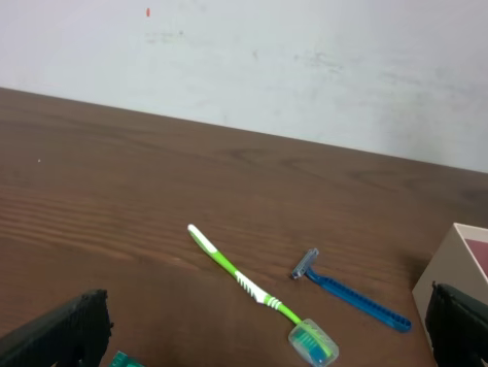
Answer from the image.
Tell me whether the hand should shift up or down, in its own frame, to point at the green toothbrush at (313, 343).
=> down
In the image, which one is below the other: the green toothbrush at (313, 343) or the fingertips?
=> the green toothbrush at (313, 343)
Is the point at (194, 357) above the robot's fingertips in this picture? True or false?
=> false
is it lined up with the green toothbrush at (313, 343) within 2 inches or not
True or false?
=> false
